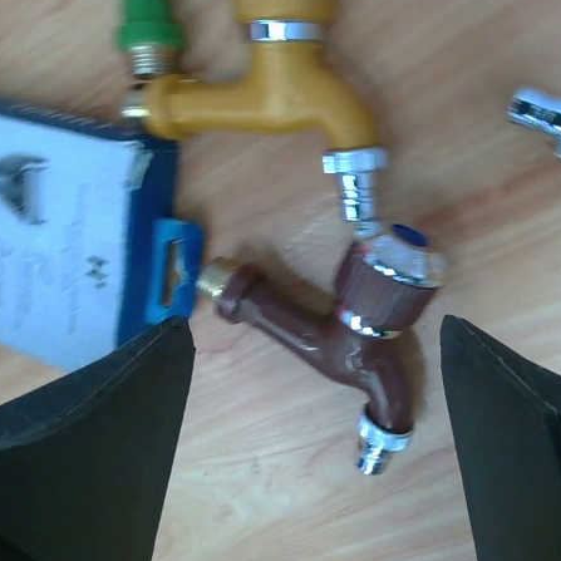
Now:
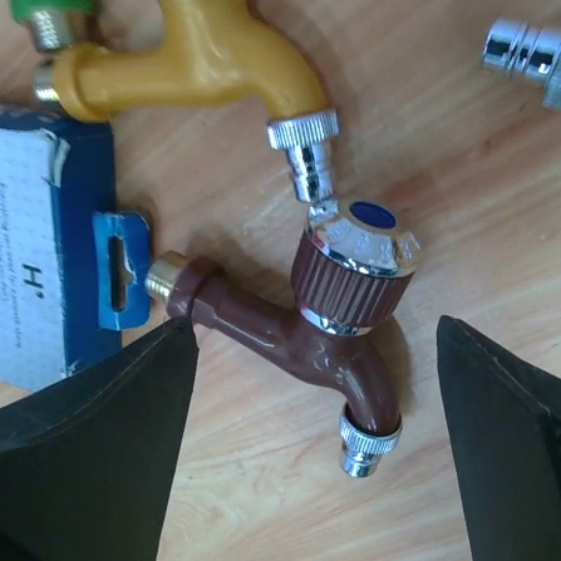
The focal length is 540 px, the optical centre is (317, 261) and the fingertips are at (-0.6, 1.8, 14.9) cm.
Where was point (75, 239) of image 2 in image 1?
[141, 238]
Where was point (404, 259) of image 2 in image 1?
[434, 273]
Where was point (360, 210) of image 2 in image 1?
[399, 230]
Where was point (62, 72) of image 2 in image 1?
[154, 95]
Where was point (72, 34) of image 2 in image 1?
[165, 65]
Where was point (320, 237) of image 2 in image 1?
[365, 248]
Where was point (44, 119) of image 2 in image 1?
[124, 134]
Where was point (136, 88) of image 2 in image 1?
[215, 114]
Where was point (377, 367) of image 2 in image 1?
[396, 373]
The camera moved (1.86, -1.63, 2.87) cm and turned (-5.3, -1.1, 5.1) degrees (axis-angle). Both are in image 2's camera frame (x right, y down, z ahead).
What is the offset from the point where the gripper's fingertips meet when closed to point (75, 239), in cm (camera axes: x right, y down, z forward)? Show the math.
In image 1: (141, 238)
Lens distortion: small
Without the rotation = (141, 238) rotated by (5.3, 1.1, -5.1) degrees = (148, 203)
Disparity in x = 148 - 75 = 73 px
Pixels from centre = 148 - 317 = -169 px
Depth = (focal length * move right - pixels from centre * move ahead) / disparity = (540 * 1.86 - (-169) * 2.87) / 73 = (1004.4 - (-485.03)) / 73 = 1489.43 / 73 = 20.4 cm
Right of the camera = (x - centre x) * depth / focal length = (75 - 317) * 20.4 / 540 = -9.1 cm
Down from the camera = (y - centre y) * depth / focal length = (239 - 261) * 20.4 / 540 = -0.8 cm
Offset = (right, down, depth) - fingertips = (-9.1, -0.8, 20.4) - (-0.6, 1.8, 14.9) = (-8.5, -2.6, 5.5) cm
Between the fingers? no
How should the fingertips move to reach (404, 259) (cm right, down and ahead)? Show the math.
In image 1: (434, 273)
Lens distortion: small
Without the rotation = (434, 273) rotated by (5.3, 1.1, -5.1) degrees = (444, 212)
Disparity in y = 212 - 259 = -47 px
Pixels from centre = 212 - 261 = -49 px
Depth = (focal length * move down - pixels from centre * move ahead) / disparity = (540 * (-1.63) - (-49) * 2.87) / (-47) = (-880.2 - (-140.63)) / (-47) = -739.57 / (-47) = 15.7 cm
Right of the camera = (x - centre x) * depth / focal length = (404 - 317) * 15.7 / 540 = 2.5 cm
Down from the camera = (y - centre y) * depth / focal length = (259 - 261) * 15.7 / 540 = -0.1 cm
Offset = (right, down, depth) - fingertips = (2.5, -0.1, 15.7) - (-0.6, 1.8, 14.9) = (3.1, -1.9, 0.8) cm
Between the fingers? no
